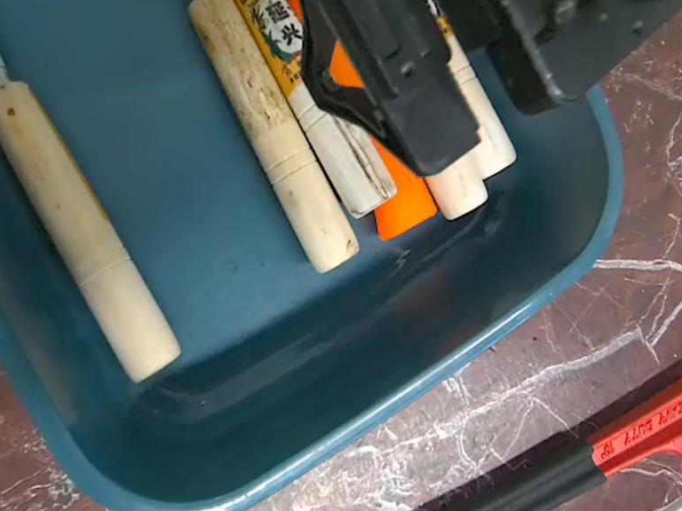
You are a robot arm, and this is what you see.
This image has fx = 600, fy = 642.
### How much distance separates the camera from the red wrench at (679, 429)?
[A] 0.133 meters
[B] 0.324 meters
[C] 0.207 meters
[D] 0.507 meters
B

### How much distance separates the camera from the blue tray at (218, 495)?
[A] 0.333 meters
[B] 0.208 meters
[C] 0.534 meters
B

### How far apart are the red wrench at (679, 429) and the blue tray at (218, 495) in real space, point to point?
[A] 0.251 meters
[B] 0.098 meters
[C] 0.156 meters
A

